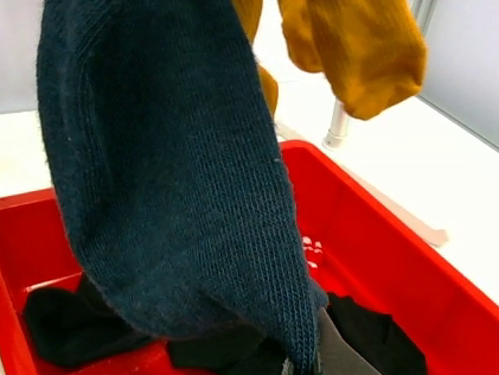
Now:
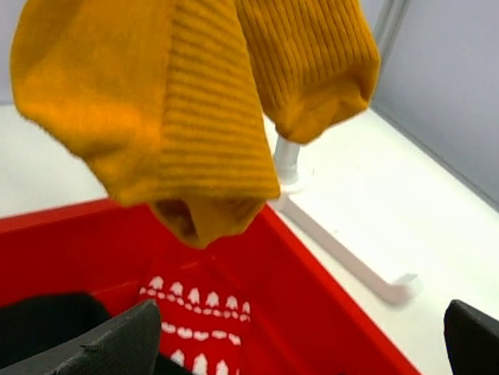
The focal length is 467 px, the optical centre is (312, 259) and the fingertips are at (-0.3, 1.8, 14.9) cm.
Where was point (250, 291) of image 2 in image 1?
[320, 233]
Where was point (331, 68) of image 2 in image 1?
[385, 56]
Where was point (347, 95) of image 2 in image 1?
[402, 81]
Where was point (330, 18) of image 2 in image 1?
[382, 16]
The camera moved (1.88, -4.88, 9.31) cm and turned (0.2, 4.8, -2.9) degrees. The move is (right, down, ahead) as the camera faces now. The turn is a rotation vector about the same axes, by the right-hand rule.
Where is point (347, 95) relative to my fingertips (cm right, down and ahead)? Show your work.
In image 1: (402, 81)
Lens distortion: too large to triangulate
Estimated depth: about 23.3 cm
Right of the camera = (x - centre x) * depth / focal length = (347 - 312) * 23.3 / 467 = 1.7 cm
Down from the camera = (y - centre y) * depth / focal length = (95 - 259) * 23.3 / 467 = -8.2 cm
From the fingertips = (right, down, depth) - fingertips = (1.7, -8.2, 23.3) - (-0.3, 1.8, 14.9) = (2.0, -10.0, 8.4) cm
If I closed now, would that point be between the fingertips? no
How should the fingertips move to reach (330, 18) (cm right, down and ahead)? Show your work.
In image 1: (382, 16)
Lens distortion: small
With the camera's turn undone = (382, 16) rotated by (-0.2, -4.8, 2.9) degrees = (354, 23)
Disparity in x = 354 - 330 = 24 px
Pixels from centre = 354 - 312 = 42 px
Depth = (focal length * move right - pixels from centre * move ahead) / disparity = (467 * 1.88 - 42 * 9.31) / 24 = (877.96 - 391.02) / 24 = 486.94 / 24 = 20.3 cm
Right of the camera = (x - centre x) * depth / focal length = (330 - 312) * 20.3 / 467 = 0.8 cm
Down from the camera = (y - centre y) * depth / focal length = (18 - 259) * 20.3 / 467 = -10.5 cm
From the fingertips = (right, down, depth) - fingertips = (0.8, -10.5, 20.3) - (-0.3, 1.8, 14.9) = (1.1, -12.3, 5.4) cm
If I closed now, would that point be between the fingertips? no
